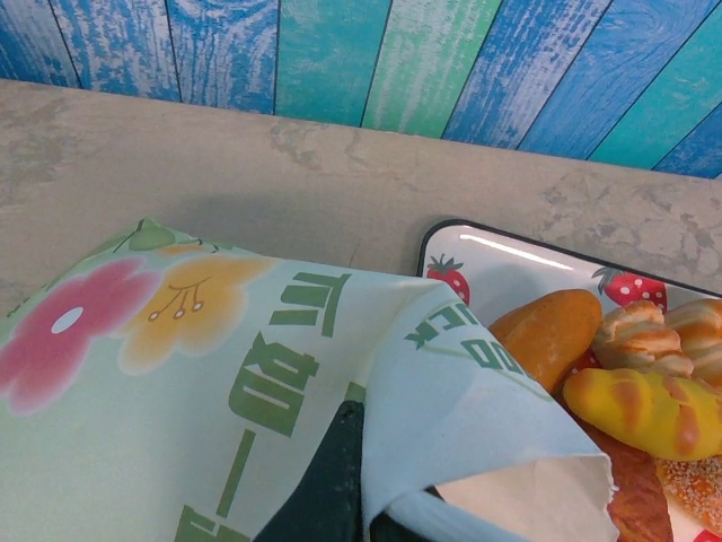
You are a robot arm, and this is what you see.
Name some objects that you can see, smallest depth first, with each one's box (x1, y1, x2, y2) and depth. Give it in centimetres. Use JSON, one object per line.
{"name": "reddish brown bread", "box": [575, 418, 673, 542], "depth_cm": 27.6}
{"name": "yellow bread roll", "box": [563, 368, 722, 461], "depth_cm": 28.0}
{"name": "yellow bread roll", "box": [490, 289, 602, 392], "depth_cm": 31.7}
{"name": "twisted bread", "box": [592, 300, 694, 377], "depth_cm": 35.2}
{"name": "white strawberry tray", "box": [417, 219, 722, 542], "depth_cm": 40.5}

